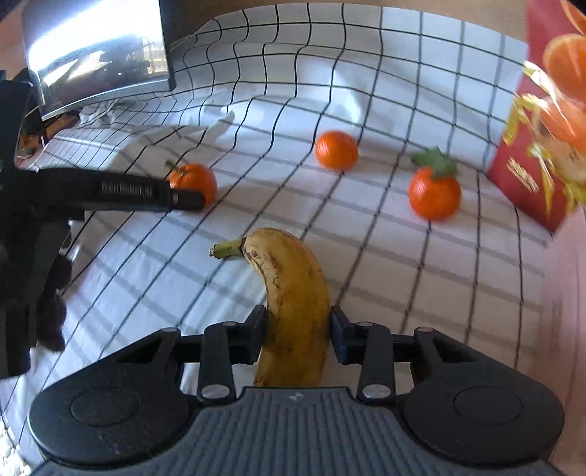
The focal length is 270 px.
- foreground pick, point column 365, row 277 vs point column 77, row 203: point column 77, row 203
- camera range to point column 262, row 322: 11 cm
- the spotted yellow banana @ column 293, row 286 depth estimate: 13 cm
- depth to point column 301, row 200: 25 cm
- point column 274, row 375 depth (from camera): 11 cm
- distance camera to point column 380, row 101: 25 cm
